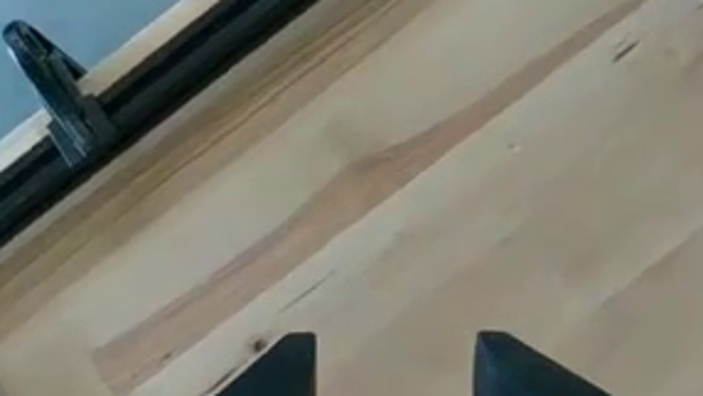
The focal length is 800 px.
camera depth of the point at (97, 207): 365 mm
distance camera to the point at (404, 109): 353 mm
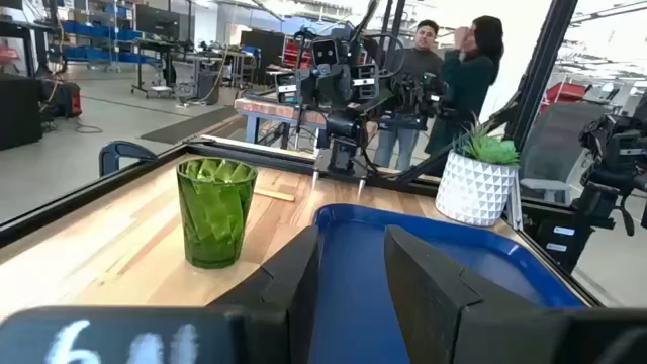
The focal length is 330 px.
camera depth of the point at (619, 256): 2775 mm
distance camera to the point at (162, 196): 542 mm
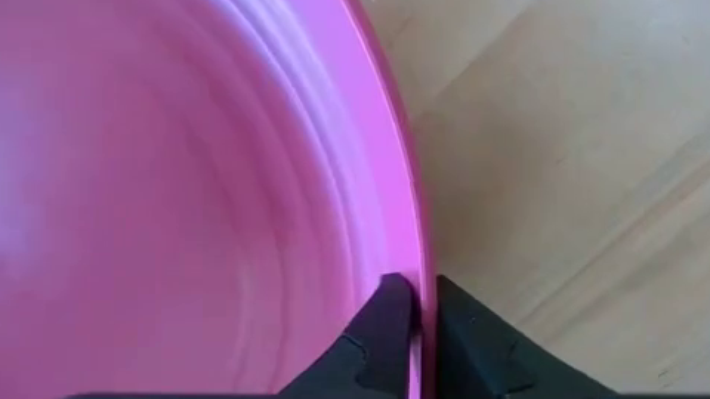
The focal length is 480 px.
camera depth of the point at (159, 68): 122 mm
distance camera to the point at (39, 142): 130 mm
